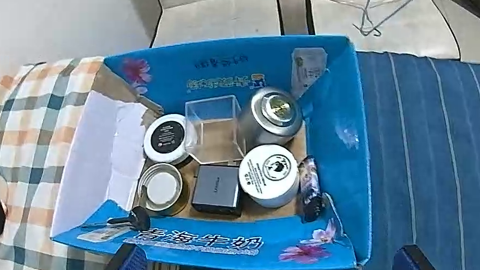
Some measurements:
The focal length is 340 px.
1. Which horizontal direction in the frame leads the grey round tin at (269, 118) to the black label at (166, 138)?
Left.
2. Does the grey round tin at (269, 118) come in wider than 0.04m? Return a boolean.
True
